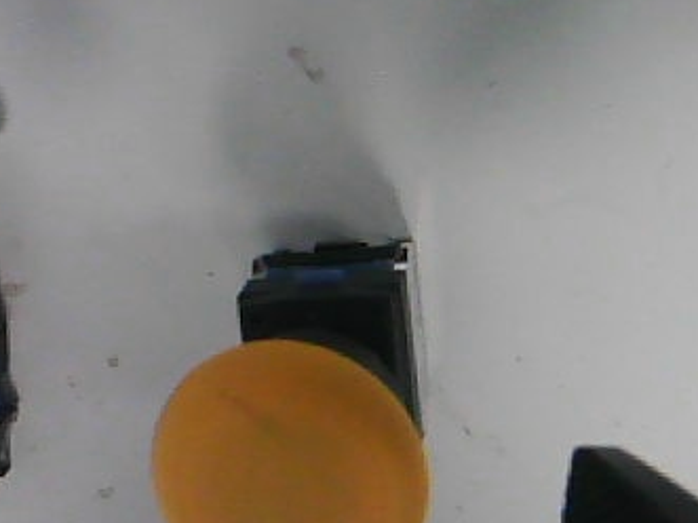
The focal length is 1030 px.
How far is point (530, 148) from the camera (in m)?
0.202
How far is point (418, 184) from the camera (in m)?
0.208
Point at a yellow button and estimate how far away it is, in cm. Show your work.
Pixel: (292, 473)
Endpoints: (154, 473), (427, 473)
Apparent size = 427 - 154 = 273 px
True size ≈ 3.7 cm
Depth = focal length × true size / apparent size = 1030 × 3.7 / 273 = 14.0 cm
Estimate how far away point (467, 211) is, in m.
0.207
